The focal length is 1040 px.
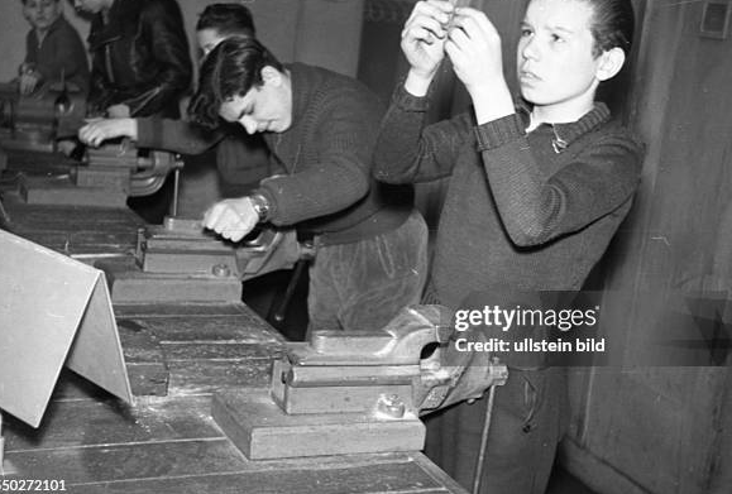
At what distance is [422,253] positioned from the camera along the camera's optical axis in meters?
2.89

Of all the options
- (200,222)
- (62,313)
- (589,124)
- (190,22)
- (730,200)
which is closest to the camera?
(62,313)

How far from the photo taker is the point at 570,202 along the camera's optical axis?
1.40 meters

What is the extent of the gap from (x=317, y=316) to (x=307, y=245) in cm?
35

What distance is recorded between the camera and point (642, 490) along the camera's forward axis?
3117 mm

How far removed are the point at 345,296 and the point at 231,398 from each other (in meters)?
1.48

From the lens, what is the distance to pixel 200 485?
1190 mm

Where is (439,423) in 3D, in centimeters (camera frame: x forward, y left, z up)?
(172, -12, -29)

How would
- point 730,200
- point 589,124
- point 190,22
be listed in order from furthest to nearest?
point 190,22 > point 730,200 > point 589,124

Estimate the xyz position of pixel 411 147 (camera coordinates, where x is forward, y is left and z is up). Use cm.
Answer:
(169, -7, 16)

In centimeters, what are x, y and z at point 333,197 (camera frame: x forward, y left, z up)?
(233, 7, 11)

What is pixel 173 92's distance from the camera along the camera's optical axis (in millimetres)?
4422

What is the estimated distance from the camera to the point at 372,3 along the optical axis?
4581 mm

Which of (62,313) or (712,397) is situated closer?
(62,313)

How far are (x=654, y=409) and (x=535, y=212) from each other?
6.04 feet

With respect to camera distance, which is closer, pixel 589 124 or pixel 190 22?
pixel 589 124

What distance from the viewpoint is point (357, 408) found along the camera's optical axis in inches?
53.4

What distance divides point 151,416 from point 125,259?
844mm

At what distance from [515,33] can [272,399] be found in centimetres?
197

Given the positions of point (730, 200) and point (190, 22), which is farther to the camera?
point (190, 22)

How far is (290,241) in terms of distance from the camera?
2.37 meters

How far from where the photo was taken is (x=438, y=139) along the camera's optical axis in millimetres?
1758

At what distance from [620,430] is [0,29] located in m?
4.41
